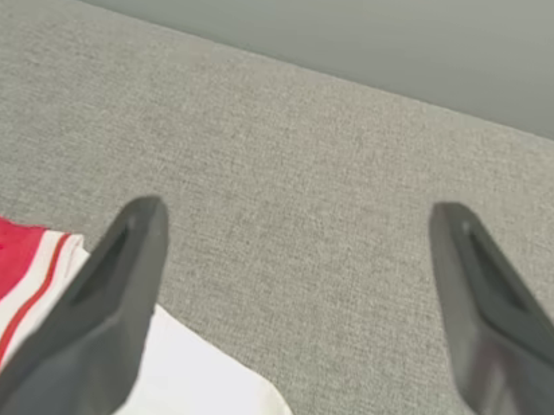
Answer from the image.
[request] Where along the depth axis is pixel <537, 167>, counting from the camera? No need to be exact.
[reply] I'd estimate 37 cm.
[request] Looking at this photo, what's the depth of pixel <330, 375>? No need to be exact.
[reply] Approximately 27 cm.
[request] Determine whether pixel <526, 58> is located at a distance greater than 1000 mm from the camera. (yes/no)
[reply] no
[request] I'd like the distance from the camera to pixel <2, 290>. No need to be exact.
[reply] Close to 24 cm.
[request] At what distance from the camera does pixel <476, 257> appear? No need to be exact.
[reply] Maybe 9 cm.
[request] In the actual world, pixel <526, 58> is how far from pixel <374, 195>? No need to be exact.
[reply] 32 cm or so.
